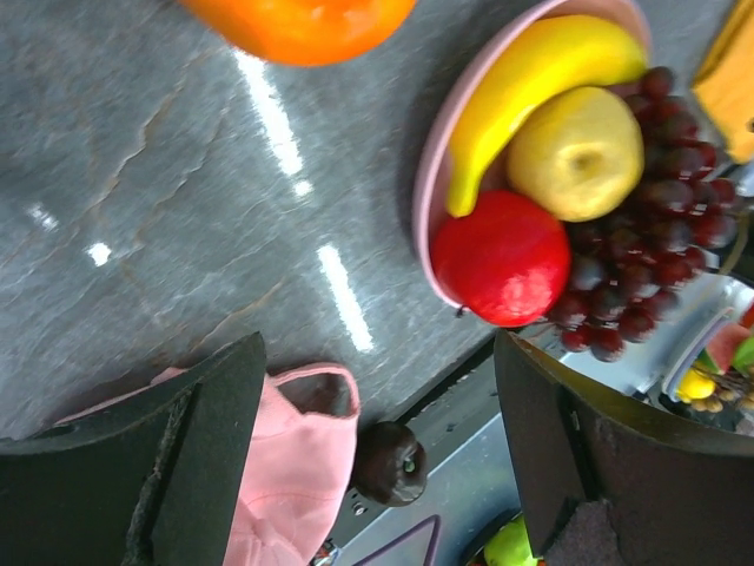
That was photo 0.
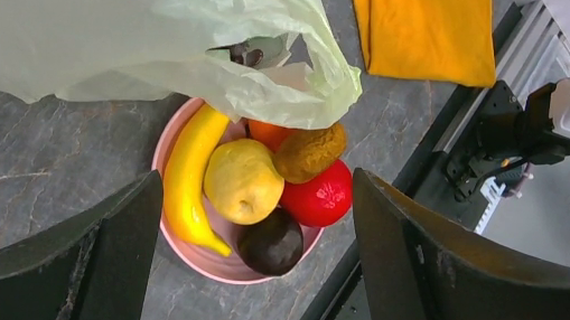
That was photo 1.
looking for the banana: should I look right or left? Left.
